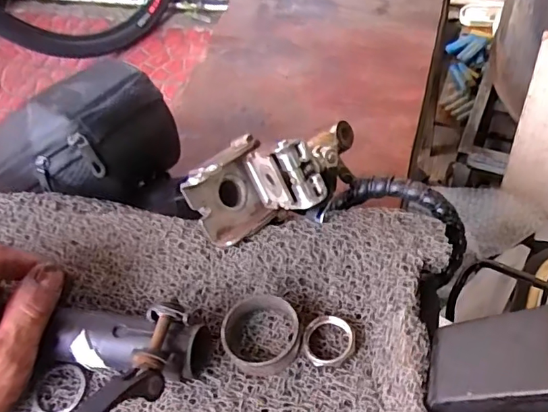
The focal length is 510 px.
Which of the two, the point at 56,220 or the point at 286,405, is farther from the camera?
the point at 56,220

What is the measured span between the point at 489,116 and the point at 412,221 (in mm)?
640

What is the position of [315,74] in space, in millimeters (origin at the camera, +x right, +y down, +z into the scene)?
(63, -185, 754)

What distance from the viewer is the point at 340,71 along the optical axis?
748 millimetres

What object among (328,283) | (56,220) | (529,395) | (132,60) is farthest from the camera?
(132,60)

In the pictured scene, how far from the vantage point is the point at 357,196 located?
44.0cm

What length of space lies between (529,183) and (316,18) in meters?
0.42

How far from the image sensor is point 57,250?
0.42m

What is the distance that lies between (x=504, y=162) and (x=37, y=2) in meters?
1.65

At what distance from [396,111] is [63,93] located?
1.307 feet

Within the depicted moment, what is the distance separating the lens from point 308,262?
37.5 centimetres

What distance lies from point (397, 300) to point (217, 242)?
148mm

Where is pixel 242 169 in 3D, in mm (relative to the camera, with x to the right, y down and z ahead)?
(-24, -29, 429)

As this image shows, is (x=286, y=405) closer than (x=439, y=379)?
No

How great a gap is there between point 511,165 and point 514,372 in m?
0.60

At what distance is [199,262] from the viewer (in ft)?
1.29

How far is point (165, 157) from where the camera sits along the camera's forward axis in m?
0.53

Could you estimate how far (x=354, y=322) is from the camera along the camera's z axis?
13.41 inches

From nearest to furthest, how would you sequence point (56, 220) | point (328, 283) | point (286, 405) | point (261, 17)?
point (286, 405) < point (328, 283) < point (56, 220) < point (261, 17)

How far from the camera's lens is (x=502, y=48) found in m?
0.85

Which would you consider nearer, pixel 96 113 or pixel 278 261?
pixel 278 261

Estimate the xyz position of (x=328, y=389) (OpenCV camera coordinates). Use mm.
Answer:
(35, 117, 318)

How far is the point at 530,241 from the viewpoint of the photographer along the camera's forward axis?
0.79m
